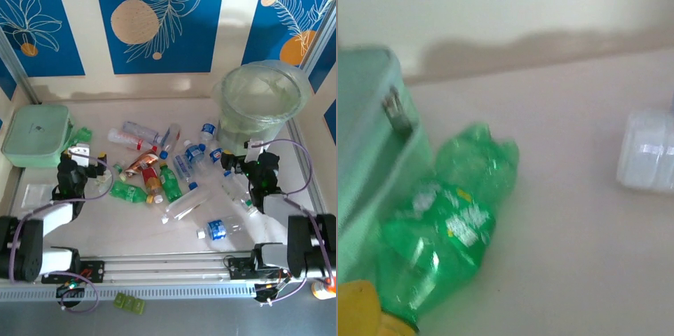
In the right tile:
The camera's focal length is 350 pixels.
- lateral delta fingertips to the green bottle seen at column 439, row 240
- 0.061 metres left
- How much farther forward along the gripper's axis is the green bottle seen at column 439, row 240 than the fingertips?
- ~0.087 metres
